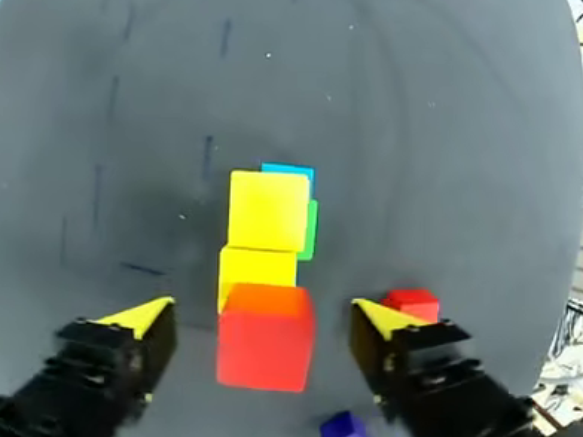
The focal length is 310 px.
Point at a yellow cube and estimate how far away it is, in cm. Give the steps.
Position in the image: (268, 201)
Opposite edges: (230, 208), (307, 214)
Apparent size = √((307 - 230)² + (214 - 208)²) = 77 px
Physical size ≈ 3.1 cm
Distance from the camera = focal length × physical size / apparent size = 310 × 3.1 / 77 = 12.5 cm
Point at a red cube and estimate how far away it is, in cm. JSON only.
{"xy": [268, 324], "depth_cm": 9.2}
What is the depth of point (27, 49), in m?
0.223
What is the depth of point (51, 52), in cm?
22.1
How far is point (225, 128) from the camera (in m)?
0.213
